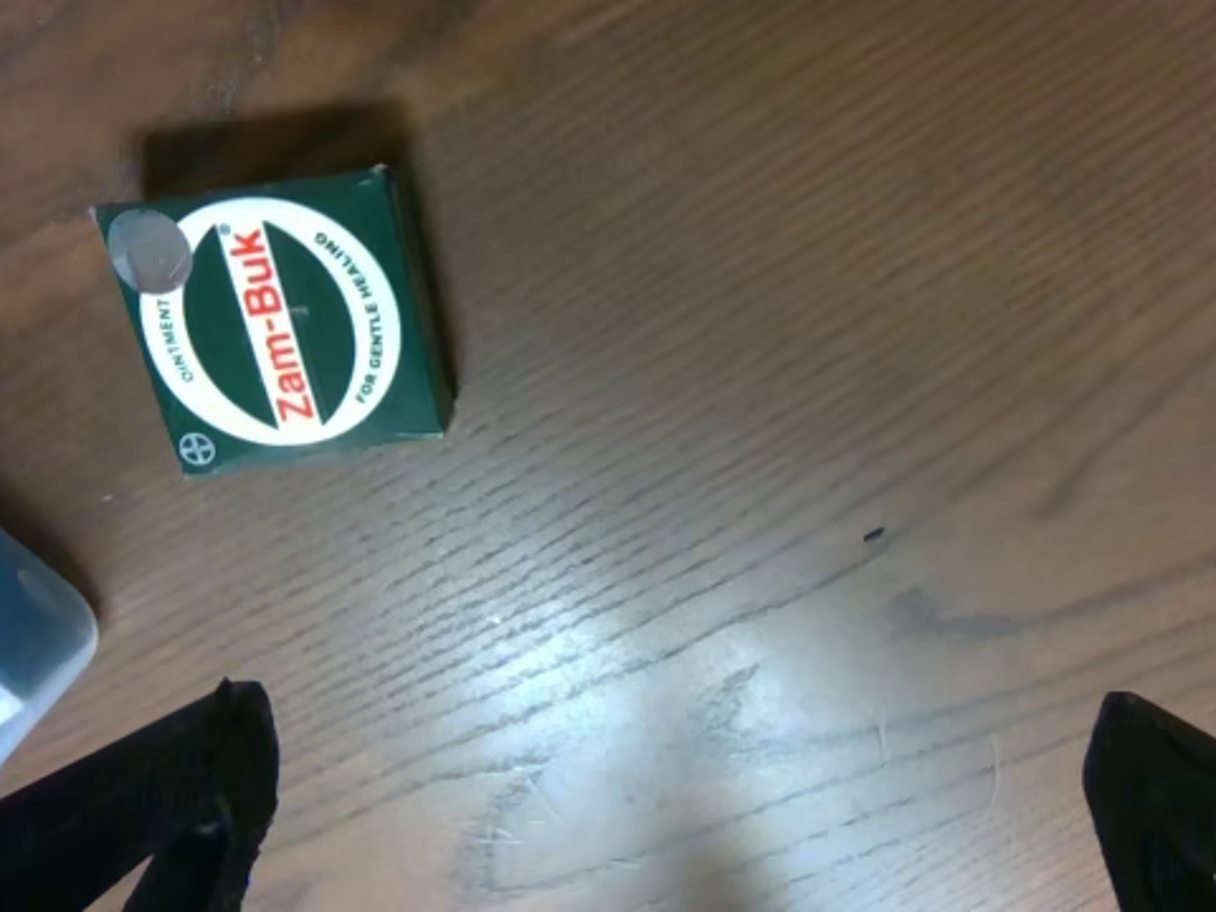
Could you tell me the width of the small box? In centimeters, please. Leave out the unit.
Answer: 6.2
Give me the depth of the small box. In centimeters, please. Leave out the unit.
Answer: 18.1
